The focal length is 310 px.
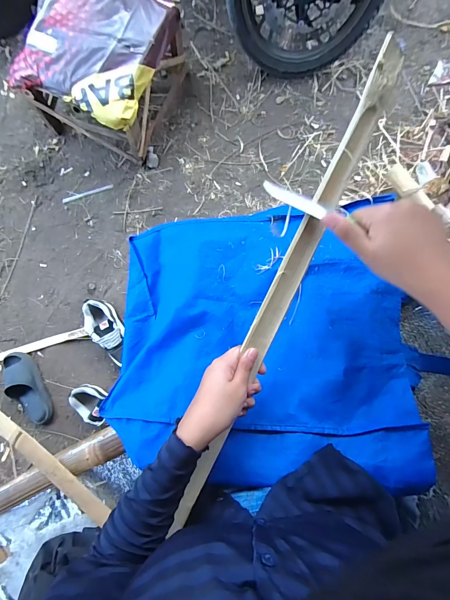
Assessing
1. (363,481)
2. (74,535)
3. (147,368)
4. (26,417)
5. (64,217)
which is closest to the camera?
(363,481)

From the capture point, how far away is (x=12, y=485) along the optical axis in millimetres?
536

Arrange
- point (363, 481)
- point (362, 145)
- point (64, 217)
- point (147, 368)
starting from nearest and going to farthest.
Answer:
point (363, 481)
point (362, 145)
point (147, 368)
point (64, 217)

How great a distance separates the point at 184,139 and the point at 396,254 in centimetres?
116.1

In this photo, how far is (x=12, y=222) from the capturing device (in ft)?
4.124

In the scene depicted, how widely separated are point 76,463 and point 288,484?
419 millimetres

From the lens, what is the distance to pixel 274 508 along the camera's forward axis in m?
0.315

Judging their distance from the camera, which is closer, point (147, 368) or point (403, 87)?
point (147, 368)

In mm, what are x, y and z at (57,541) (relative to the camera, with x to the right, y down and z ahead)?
(-321, 467, 517)

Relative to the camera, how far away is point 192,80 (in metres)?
1.314

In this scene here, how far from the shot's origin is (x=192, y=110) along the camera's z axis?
1.304 meters

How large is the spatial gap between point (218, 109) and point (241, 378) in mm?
1250

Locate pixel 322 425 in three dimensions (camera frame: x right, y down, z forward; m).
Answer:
(0.119, 0.158, 0.378)

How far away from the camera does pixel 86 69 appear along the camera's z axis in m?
1.035

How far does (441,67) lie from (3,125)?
5.527ft

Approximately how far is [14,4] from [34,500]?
1.861m

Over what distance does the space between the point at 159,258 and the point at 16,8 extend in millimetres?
1567

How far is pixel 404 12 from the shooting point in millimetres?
1281

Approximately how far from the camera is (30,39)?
105.6cm

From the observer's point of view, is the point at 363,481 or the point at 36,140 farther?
the point at 36,140

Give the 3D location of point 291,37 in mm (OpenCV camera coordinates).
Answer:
(220, -890, 1216)

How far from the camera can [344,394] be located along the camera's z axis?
0.391 meters

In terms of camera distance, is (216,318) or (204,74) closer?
(216,318)
